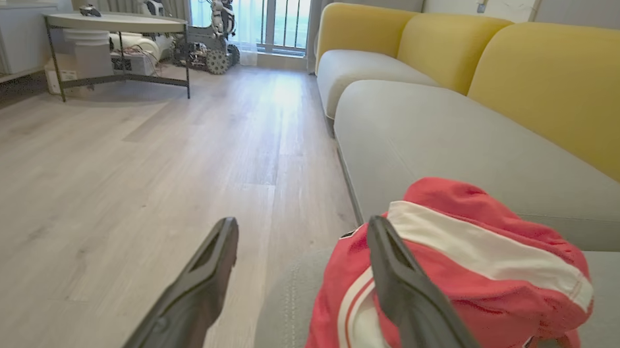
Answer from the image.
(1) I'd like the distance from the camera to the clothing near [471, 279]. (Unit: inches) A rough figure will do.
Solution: Estimated at 10 in.
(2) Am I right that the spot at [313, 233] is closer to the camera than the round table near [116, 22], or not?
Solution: Yes
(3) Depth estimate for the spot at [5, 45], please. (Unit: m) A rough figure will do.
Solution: Maybe 1.62 m.
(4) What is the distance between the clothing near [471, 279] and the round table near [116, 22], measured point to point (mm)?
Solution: Estimated: 2097 mm.
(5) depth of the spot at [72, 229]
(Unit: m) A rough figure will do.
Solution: Its depth is about 0.94 m.
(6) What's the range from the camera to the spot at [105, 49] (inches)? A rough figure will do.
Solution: Close to 81 in.
